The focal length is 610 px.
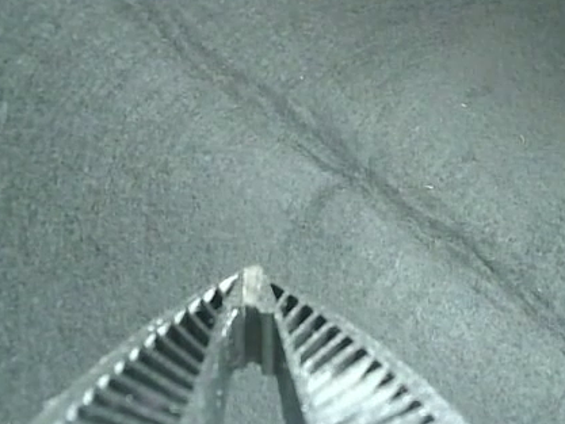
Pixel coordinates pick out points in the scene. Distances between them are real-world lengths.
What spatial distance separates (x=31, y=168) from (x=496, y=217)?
0.147 metres

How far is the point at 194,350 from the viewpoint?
0.341ft

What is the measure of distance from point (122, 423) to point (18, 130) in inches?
4.78

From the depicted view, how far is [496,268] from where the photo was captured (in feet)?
0.650

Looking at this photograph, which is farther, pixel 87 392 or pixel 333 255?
pixel 333 255

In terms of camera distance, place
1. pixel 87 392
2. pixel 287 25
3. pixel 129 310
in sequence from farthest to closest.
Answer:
pixel 287 25 → pixel 129 310 → pixel 87 392

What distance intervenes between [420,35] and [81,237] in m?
0.144

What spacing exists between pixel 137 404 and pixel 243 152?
115 millimetres

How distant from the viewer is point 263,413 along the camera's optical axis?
0.164 meters

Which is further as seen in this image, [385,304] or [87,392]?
[385,304]

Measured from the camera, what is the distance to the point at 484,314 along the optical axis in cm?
19.0

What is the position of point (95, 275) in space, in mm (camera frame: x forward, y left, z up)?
(169, 50, -17)

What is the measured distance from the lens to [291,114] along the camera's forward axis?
20.5 cm

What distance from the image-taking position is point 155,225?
0.179 metres

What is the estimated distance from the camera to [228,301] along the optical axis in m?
0.118

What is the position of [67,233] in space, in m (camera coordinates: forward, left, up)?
(0.172, 0.059, -0.006)

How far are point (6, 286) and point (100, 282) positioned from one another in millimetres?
23

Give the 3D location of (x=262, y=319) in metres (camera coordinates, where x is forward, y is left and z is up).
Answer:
(0.116, 0.004, -0.020)

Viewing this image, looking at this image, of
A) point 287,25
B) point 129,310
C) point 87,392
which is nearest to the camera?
point 87,392

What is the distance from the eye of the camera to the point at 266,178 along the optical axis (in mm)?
193

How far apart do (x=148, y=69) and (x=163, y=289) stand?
0.240 feet

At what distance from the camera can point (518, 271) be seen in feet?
0.655
